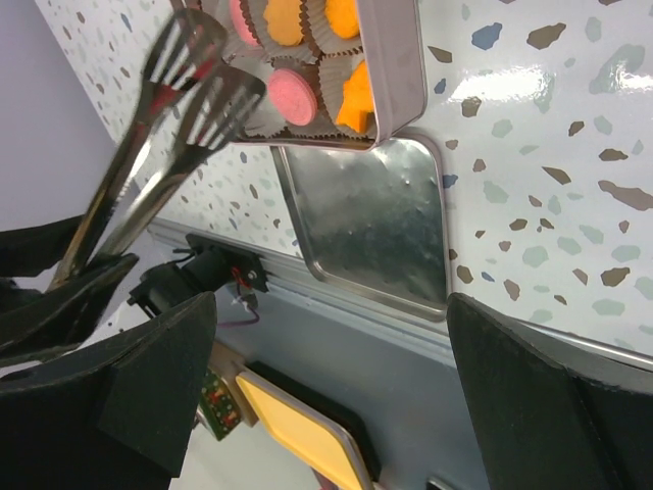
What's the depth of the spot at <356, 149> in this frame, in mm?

Roughly 271mm

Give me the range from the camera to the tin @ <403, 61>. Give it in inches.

Roughly 9.8in

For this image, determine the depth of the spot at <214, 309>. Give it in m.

Roughly 0.148m

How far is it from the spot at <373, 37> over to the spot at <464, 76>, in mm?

Roughly 68mm

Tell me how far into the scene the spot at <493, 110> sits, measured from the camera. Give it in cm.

Roughly 25.4cm

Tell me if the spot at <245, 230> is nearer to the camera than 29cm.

No

